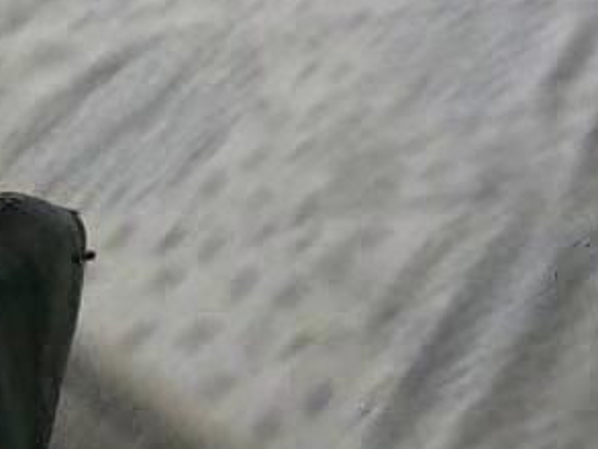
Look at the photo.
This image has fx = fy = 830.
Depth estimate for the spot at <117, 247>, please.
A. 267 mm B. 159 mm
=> A.
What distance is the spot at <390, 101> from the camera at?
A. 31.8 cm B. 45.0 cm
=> A.
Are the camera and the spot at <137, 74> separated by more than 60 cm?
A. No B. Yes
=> A.
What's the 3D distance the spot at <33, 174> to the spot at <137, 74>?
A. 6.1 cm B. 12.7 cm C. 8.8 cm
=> A.
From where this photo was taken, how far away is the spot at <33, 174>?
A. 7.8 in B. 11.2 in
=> B.
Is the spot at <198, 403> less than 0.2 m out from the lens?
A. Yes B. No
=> B.
